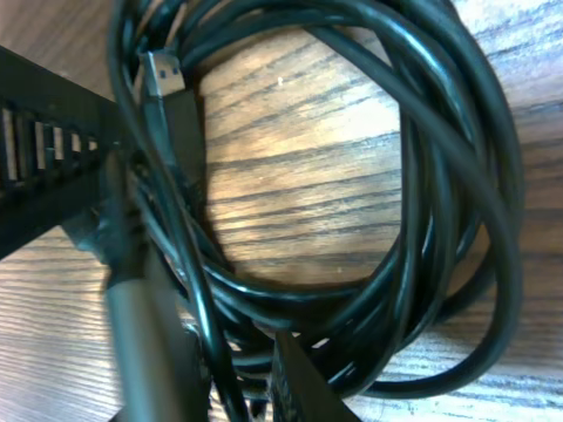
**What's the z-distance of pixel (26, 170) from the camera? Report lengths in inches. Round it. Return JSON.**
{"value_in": 4}

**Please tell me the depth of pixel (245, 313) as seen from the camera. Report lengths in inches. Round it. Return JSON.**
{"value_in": 5}

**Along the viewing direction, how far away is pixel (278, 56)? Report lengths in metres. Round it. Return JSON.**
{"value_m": 0.11}

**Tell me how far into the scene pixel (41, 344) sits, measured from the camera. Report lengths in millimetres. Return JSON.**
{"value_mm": 206}

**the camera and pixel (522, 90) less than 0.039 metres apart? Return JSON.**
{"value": false}

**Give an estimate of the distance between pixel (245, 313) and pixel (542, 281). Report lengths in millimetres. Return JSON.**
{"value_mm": 77}

